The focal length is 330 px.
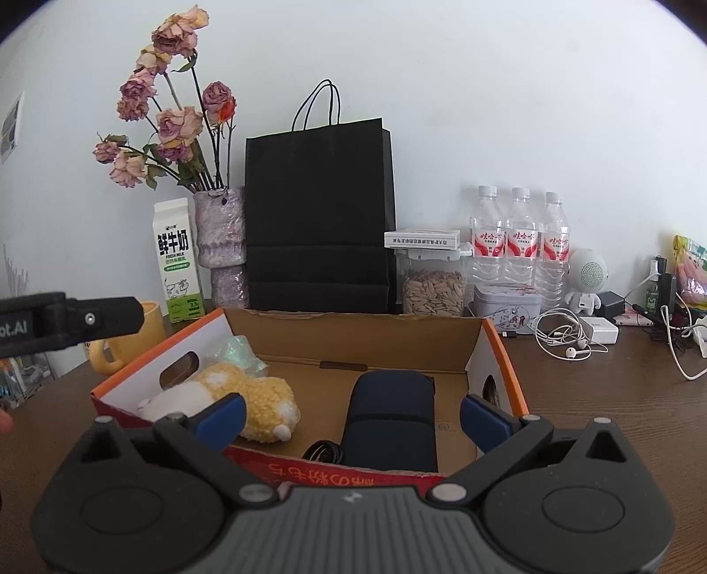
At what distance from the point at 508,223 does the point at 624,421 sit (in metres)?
0.38

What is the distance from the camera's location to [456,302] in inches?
19.19

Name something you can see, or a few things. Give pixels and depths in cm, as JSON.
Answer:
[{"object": "dark blue pouch", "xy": [391, 420], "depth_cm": 23.8}, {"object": "pale green plastic bag", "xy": [241, 353], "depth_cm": 32.3}, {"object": "seed jar", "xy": [433, 283], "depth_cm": 48.7}, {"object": "tin", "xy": [506, 305], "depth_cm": 45.4}]

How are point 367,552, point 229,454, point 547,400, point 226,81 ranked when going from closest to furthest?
point 367,552 → point 229,454 → point 547,400 → point 226,81

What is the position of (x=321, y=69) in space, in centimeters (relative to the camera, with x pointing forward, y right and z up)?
(50.4, -6.5, 48.7)

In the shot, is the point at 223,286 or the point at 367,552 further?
the point at 223,286

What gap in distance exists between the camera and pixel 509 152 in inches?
19.11

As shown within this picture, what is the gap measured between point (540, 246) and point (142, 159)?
0.73 meters

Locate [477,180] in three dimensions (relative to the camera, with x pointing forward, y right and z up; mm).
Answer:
(521, 218, 248)

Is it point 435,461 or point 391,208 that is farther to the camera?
point 391,208

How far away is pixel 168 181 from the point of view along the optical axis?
25.96 inches

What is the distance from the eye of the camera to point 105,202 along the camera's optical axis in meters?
0.73

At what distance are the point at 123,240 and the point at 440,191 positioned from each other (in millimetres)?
849

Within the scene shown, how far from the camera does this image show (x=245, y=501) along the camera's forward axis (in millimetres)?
52

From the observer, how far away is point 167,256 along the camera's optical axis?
526 millimetres

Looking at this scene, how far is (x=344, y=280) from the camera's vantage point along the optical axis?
0.52 metres

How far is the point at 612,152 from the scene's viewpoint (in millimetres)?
421

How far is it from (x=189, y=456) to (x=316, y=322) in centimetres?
31.6
